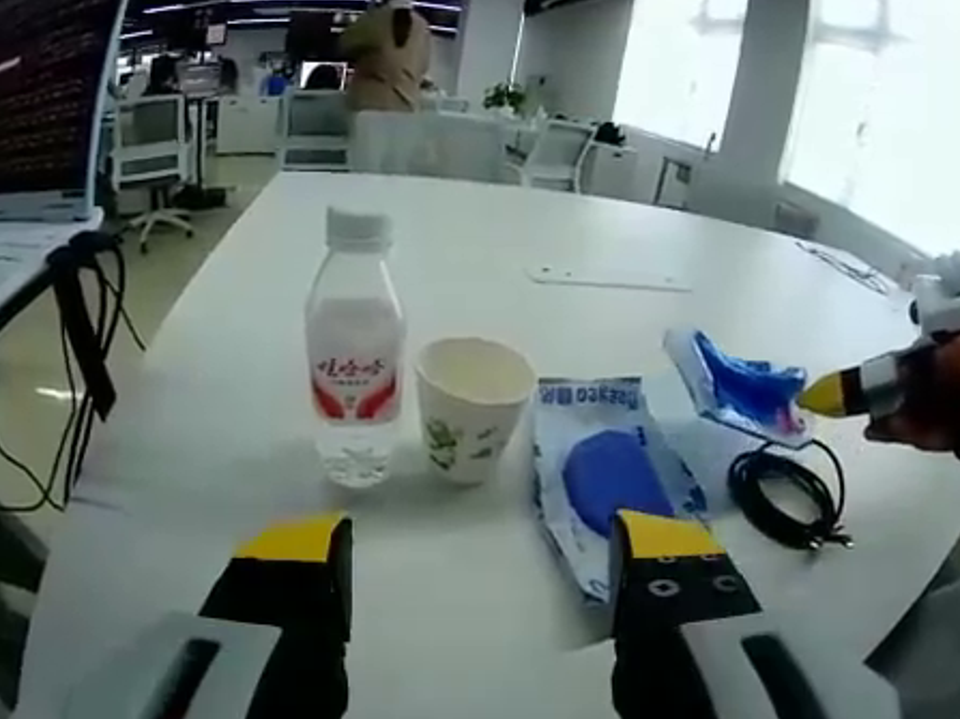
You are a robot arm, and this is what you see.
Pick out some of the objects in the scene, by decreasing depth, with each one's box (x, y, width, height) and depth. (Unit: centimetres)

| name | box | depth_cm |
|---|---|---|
| green potted plant | [483, 82, 43, 34] | 343.5 |
| office chair | [507, 120, 90, 73] | 265.7 |
| office chair | [277, 90, 73, 82] | 240.3 |
| office chair | [112, 94, 81, 159] | 206.9 |
| office chair | [417, 112, 90, 70] | 122.9 |
| office chair | [348, 109, 88, 65] | 115.2 |
| blue and white packet | [533, 378, 174, 223] | 35.3 |
| coiled black cable | [728, 440, 125, 112] | 31.9 |
| blue and white packet | [664, 328, 148, 121] | 29.7 |
| white paper cup | [417, 337, 120, 148] | 29.3 |
| clear plastic water bottle | [305, 206, 99, 283] | 21.5 |

